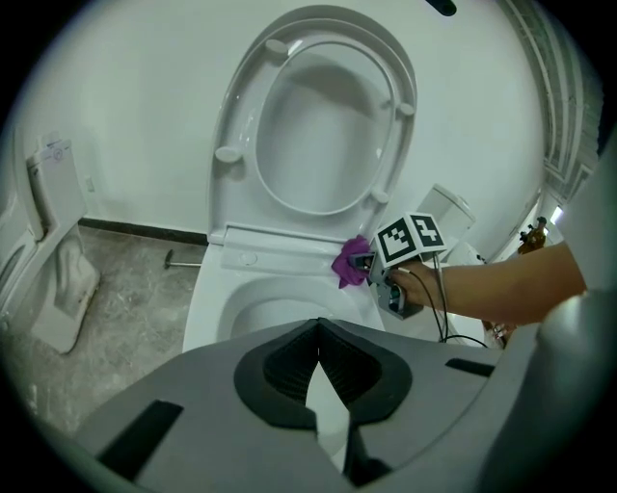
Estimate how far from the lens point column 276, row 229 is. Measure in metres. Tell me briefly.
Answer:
The camera is separated from point column 276, row 229 by 0.313 metres.
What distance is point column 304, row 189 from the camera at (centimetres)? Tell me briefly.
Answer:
Seen from the camera, point column 304, row 189 lies at a depth of 31.8 centimetres.
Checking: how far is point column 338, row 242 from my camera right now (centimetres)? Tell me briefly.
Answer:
Point column 338, row 242 appears at a camera distance of 37.1 centimetres.
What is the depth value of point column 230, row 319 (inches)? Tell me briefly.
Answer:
Seen from the camera, point column 230, row 319 lies at a depth of 9.0 inches.
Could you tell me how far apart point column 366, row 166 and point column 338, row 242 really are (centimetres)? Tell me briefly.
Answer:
distance from point column 366, row 166 to point column 338, row 242 is roughly 19.9 centimetres
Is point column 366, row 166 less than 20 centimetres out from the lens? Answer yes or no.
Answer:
No
